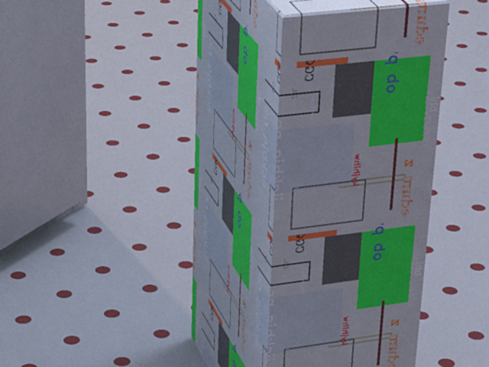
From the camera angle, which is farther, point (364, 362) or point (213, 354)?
point (213, 354)

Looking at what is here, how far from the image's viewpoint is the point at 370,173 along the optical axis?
566mm

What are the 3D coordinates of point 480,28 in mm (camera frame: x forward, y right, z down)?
(1035, 153, -100)

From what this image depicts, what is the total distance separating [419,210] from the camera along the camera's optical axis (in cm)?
58.0

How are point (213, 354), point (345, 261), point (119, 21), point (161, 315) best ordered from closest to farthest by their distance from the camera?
point (345, 261), point (213, 354), point (161, 315), point (119, 21)

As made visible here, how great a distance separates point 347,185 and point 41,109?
0.675 ft

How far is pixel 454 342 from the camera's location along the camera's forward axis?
69.4 cm

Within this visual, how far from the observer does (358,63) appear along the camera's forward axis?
1.787 ft

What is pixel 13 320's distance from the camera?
2.292 feet

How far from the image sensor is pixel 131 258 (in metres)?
0.751

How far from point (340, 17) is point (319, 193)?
6.6 centimetres

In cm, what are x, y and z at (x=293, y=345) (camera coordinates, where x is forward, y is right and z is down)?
(58.9, 1.8, 6.0)

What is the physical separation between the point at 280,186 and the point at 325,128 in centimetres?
2.6

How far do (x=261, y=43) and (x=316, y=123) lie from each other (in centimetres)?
3.4

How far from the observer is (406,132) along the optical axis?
56.3 centimetres

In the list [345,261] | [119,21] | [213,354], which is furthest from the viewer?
[119,21]

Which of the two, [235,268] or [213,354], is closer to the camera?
[235,268]

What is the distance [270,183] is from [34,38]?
18.6 centimetres

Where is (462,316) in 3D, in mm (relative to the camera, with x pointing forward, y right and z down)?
(714, 98, 59)

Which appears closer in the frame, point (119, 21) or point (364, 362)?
point (364, 362)

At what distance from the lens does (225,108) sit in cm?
60.2

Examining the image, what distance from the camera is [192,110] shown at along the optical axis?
905mm

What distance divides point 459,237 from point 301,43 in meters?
0.270
